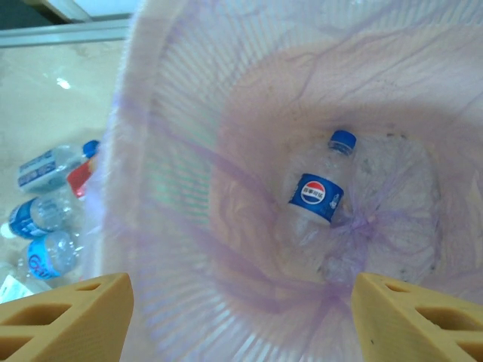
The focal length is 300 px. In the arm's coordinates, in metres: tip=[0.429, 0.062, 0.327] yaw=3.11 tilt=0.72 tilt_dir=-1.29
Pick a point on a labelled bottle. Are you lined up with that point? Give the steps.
Labelled bottle: pixel (311, 207)
Going straight down, the gripper lands at: (306, 253)
Offset right in the picture: about 0.011 m
Offset up in the picture: about 0.051 m
Picture right, in the arm's axes = (cos(yaw), sin(yaw)) = (cos(3.11), sin(3.11)) = (-1.000, 0.032)
Picture up, in the arm's axes = (-sin(yaw), cos(yaw)) = (-0.032, -1.000)
Move = offset right * picture right + offset up * picture up = 0.011 * (-1.000, 0.032) + 0.051 * (-0.032, -1.000) = (-0.013, -0.051) m
New position = tip + move = (0.429, 0.062) + (-0.013, -0.051) = (0.416, 0.011) m
Length of the move = sqrt((-0.013)^2 + (-0.051)^2) = 0.053 m
Lined up (within 0.02 m)? 0.053 >= 0.02, so no
